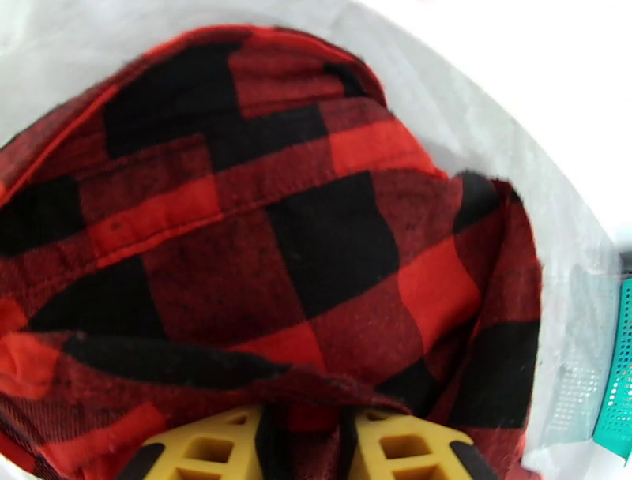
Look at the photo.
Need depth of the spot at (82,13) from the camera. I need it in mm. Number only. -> 78
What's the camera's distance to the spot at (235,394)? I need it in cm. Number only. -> 8.2
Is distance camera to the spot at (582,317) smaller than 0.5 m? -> Yep.
